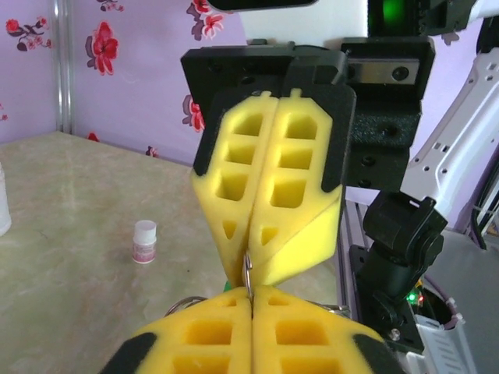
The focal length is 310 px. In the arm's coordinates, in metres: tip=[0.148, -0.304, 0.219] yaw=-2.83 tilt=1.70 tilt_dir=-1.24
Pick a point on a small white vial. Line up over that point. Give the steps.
Small white vial: at (144, 237)
Going straight down, the gripper lands at: (253, 282)
Gap right in the image: about -0.108 m
Gap up in the image: about 0.250 m
Image right, in the arm's axes = (cos(yaw), sin(yaw)) = (cos(-2.83), sin(-2.83)) = (-0.952, -0.307)
Image up, in the arm's axes = (-sin(yaw), cos(yaw)) = (0.307, -0.952)
Move = gap right * image right + gap up * image up = -0.108 * (-0.952, -0.307) + 0.250 * (0.307, -0.952) = (0.180, -0.205) m
Goal = tip + move = (0.148, -0.304) + (0.180, -0.205) = (0.328, -0.509) m
Distance to move = sqrt(0.180^2 + (-0.205)^2) = 0.273 m
Lined up before moving (within 0.02 m)? 0.273 >= 0.02, so no
